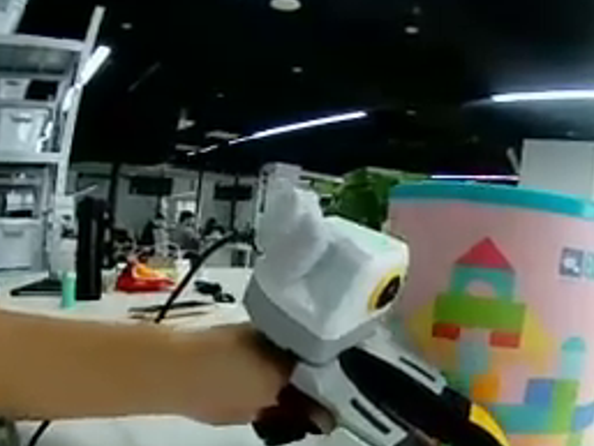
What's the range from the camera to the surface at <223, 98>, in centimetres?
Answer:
about 561.8 cm
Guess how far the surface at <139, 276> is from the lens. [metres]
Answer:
about 1.193 m
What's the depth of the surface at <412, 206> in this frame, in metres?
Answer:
about 0.345 m
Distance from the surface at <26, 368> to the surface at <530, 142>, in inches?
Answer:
about 214.9 in
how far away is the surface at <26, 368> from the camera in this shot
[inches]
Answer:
about 11.3 in
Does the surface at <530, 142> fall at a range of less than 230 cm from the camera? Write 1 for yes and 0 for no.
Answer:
0
